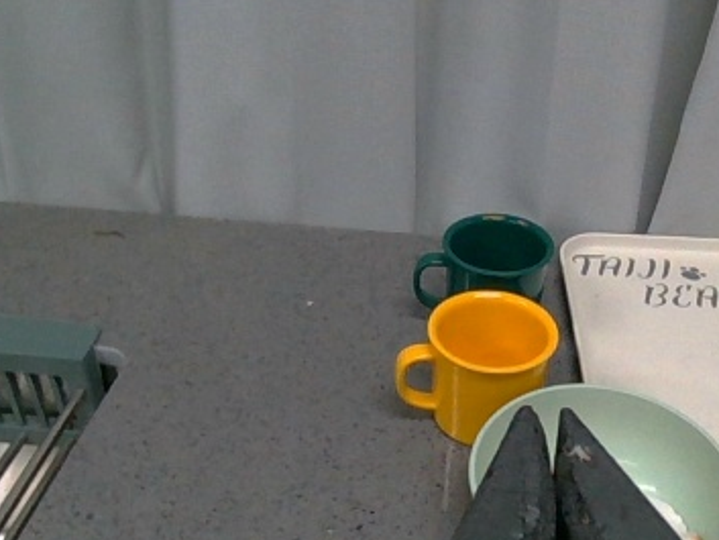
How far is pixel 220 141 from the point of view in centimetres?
67.2

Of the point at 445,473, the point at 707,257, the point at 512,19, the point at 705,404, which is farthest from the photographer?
the point at 707,257

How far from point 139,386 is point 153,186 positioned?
0.241 metres

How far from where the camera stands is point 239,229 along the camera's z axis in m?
0.713

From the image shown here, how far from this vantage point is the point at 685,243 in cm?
65.0

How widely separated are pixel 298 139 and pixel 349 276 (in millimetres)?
116

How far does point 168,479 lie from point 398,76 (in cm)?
33.1

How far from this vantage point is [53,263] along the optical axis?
0.668 meters

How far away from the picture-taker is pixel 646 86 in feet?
1.915

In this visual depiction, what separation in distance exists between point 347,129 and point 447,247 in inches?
5.98

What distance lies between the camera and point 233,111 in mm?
655

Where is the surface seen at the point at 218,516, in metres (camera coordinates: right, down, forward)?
(-0.074, 0.131, 0.441)

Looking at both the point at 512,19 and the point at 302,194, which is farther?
the point at 302,194

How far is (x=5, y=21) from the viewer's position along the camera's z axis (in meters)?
0.642

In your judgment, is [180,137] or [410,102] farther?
[180,137]

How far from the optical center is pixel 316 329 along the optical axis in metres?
0.587

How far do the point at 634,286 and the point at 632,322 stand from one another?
50 mm

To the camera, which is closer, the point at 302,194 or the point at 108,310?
the point at 108,310

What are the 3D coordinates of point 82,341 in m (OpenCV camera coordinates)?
(-0.184, 0.048, 0.570)

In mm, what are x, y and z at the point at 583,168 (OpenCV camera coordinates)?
(177, -81, 629)

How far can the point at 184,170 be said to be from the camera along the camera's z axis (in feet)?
2.275

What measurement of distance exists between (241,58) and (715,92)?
0.355 m

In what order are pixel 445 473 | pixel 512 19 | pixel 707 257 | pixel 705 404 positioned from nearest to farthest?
1. pixel 445 473
2. pixel 705 404
3. pixel 512 19
4. pixel 707 257
